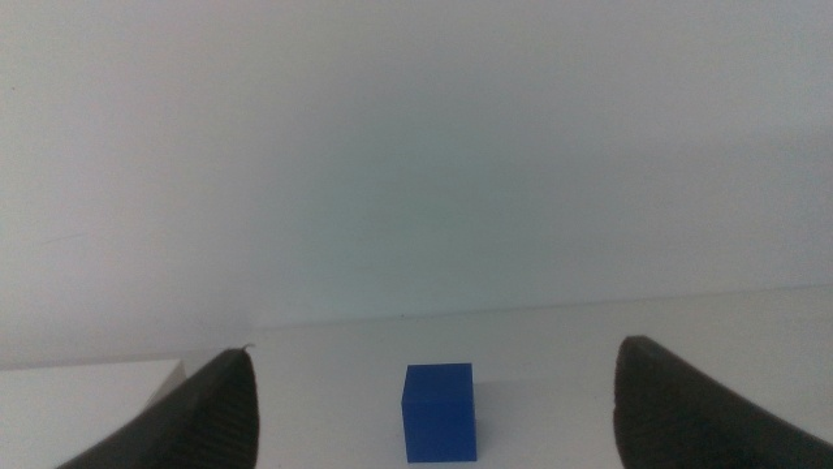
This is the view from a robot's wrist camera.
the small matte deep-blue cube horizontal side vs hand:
right
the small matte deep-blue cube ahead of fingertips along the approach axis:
24.1 cm
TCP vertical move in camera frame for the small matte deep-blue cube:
down
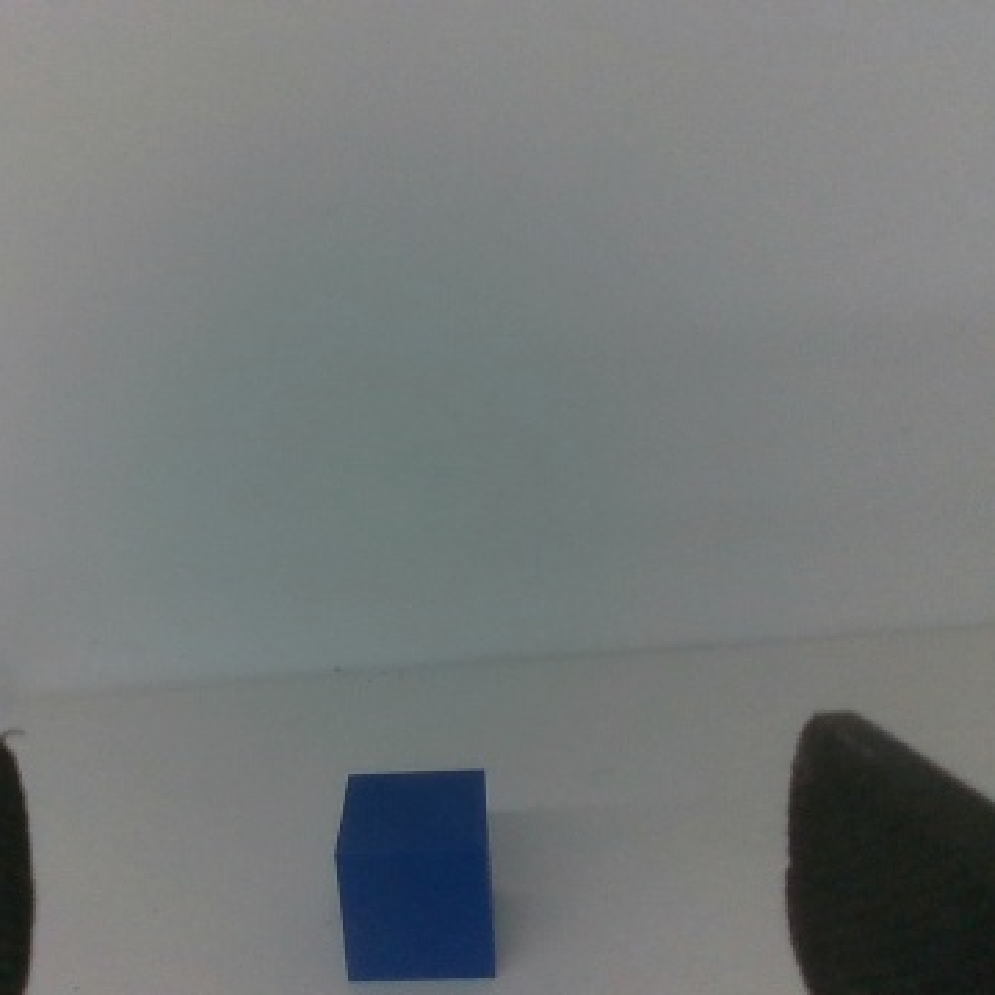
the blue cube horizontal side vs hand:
right
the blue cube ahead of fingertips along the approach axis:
24.1 cm
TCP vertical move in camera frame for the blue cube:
down
